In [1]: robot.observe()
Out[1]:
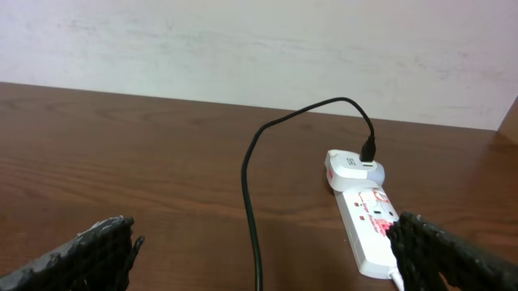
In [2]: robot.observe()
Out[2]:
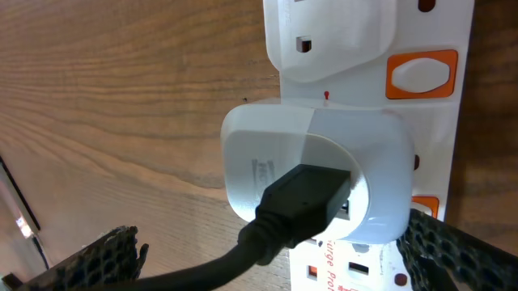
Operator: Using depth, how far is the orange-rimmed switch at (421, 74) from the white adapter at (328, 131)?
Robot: About 4.1 centimetres
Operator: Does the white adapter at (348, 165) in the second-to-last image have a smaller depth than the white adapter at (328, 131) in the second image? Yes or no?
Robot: No
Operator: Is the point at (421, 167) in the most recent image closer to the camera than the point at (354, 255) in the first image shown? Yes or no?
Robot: Yes
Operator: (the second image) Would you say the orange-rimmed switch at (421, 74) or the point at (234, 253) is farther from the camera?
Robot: The orange-rimmed switch at (421, 74)
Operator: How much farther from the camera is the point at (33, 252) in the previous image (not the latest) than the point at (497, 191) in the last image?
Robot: 15.4 centimetres
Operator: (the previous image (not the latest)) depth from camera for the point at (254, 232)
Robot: About 30.7 centimetres
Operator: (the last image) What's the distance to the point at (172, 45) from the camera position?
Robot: About 17.4 centimetres
